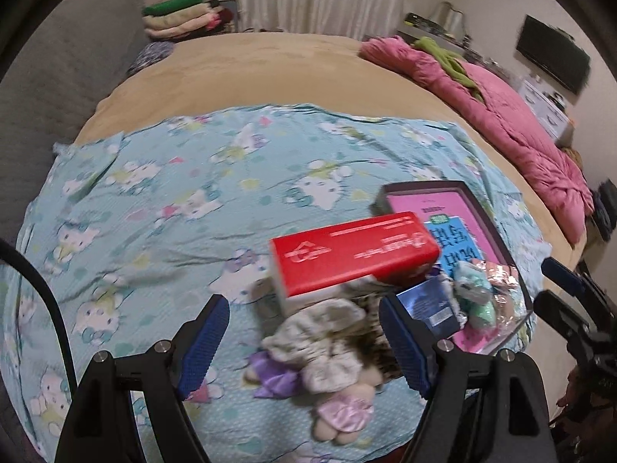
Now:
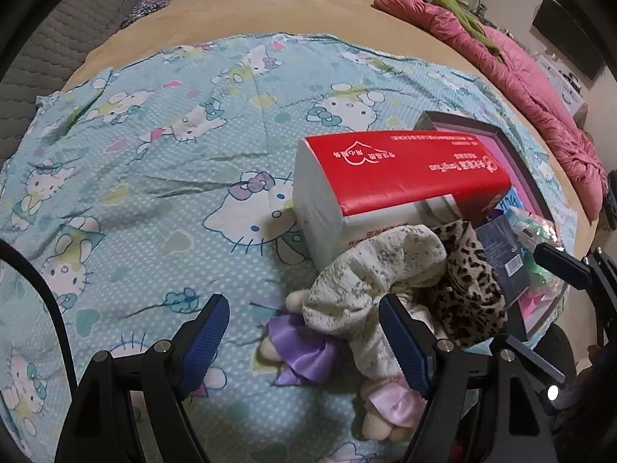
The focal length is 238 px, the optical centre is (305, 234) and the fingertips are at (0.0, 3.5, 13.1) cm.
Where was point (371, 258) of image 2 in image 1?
[306, 319]
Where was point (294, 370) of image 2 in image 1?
[267, 386]
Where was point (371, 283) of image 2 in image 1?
[309, 334]
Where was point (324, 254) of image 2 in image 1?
[285, 314]
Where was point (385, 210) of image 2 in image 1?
[316, 291]
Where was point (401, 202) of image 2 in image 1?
[328, 285]
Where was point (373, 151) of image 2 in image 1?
[315, 248]
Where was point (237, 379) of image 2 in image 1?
[231, 392]
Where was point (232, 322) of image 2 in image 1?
[228, 356]
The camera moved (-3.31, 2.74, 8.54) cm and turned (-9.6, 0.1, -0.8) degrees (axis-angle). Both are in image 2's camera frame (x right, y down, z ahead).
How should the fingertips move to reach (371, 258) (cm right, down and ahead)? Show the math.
Same point in image 1: (306, 319)
Lens distortion: small
With the camera's turn undone = (306, 319) rotated by (9.6, -0.1, 0.8) degrees = (305, 276)
Shift in x = 305 - 371 = -66 px
Pixels from centre = 305 - 305 = 0 px
Depth = (focal length * move right - pixels from centre * move ahead) / shift = (238 * (-3.31) - 0 * 8.54) / (-66) = (-787.78 - 0) / (-66) = -787.78 / (-66) = 11.9 cm
Right of the camera = (x - centre x) * depth / focal length = (371 - 305) * 11.9 / 238 = 3.3 cm
Down from the camera = (y - centre y) * depth / focal length = (258 - 234) * 11.9 / 238 = 1.2 cm
From the fingertips = (right, down, depth) - fingertips = (3.3, 1.2, 11.9) - (0.0, 3.5, 13.1) = (3.3, -2.3, -1.2) cm
Is that point where the fingertips would close? no
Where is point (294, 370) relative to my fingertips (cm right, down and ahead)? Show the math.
Same point in image 1: (267, 386)
Lens distortion: too large to triangulate
Depth by eye ~ 13.9 cm
Right of the camera ~ -0.8 cm
Down from the camera ~ 9.0 cm
From the fingertips = (right, down, depth) - fingertips = (-0.8, 9.0, 13.9) - (0.0, 3.5, 13.1) = (-0.8, 5.5, 0.8) cm
Is that point where the fingertips would close? no
